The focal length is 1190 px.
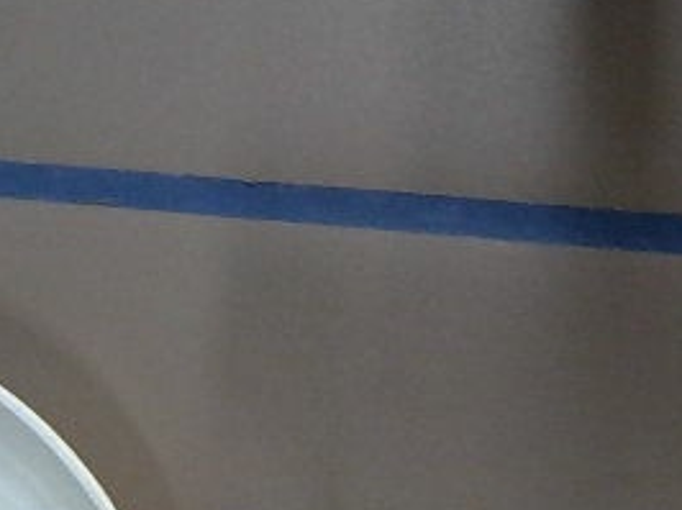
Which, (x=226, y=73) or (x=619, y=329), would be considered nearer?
(x=619, y=329)

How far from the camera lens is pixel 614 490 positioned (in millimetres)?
288

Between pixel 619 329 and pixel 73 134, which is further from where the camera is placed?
pixel 73 134

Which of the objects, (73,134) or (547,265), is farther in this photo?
(73,134)

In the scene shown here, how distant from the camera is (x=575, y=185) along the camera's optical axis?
29.9cm

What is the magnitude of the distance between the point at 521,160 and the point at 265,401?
0.295 ft

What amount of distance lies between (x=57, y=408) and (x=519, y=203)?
0.431 feet

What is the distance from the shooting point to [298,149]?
31.1cm

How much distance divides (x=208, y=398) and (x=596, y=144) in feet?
0.388

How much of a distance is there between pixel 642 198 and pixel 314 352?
9.2 cm

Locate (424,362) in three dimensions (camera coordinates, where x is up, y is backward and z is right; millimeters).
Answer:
(-27, -299, 21)

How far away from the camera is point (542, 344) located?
11.62 inches

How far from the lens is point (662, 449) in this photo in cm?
28.7

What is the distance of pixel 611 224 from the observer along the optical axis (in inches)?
11.66

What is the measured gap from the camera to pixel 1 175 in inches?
12.73

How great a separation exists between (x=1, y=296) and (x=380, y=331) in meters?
0.101

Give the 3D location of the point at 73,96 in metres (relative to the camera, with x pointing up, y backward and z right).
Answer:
(0.041, -0.323, -0.070)

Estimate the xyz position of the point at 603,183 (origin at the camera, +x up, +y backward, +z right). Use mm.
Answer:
(18, -298, 66)

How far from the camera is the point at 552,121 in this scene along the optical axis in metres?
0.302

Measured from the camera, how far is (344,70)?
0.312 m

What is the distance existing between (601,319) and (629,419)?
1.02 inches
